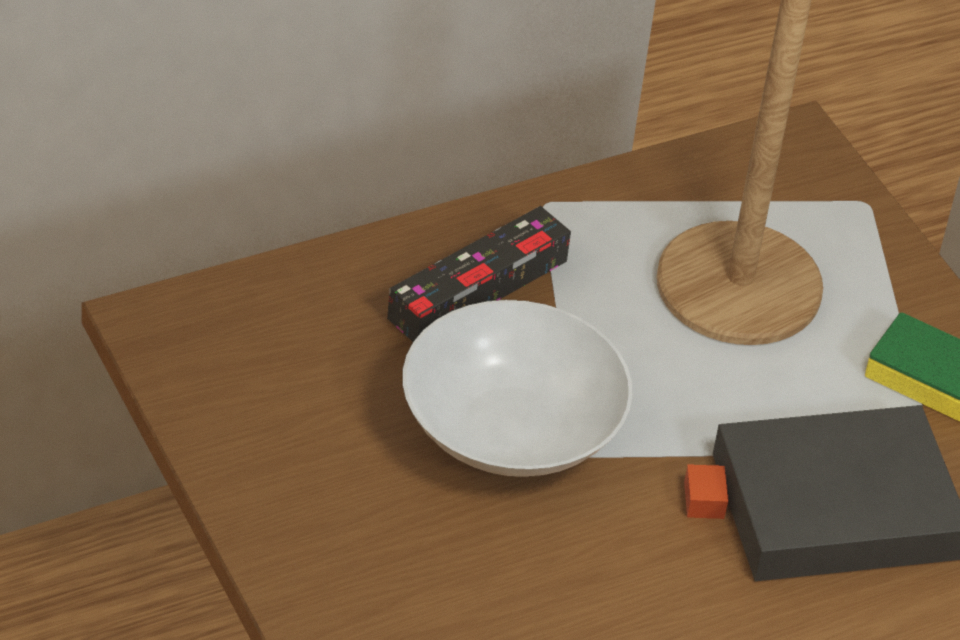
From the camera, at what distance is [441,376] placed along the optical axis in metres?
2.529

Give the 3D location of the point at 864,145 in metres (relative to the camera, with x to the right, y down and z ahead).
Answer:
(0.477, -0.216, 3.781)

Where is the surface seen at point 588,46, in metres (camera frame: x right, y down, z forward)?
(0.111, -0.280, 3.121)

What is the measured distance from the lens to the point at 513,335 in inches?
100.65

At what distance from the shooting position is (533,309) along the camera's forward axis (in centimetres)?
255.0

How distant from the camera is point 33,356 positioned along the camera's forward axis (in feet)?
10.061

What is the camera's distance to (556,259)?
2647mm

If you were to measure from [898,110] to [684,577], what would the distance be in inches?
60.18

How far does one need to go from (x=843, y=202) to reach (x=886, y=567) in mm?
427

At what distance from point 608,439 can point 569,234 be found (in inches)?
10.02

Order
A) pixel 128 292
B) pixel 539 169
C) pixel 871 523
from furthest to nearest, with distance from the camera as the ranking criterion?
1. pixel 539 169
2. pixel 128 292
3. pixel 871 523

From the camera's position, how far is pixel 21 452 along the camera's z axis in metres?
3.159

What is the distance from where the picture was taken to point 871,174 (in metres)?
2.776

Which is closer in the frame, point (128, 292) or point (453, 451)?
point (453, 451)

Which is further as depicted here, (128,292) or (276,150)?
(276,150)

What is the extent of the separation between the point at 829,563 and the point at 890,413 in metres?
0.157

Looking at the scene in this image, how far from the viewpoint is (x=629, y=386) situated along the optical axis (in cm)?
249.2
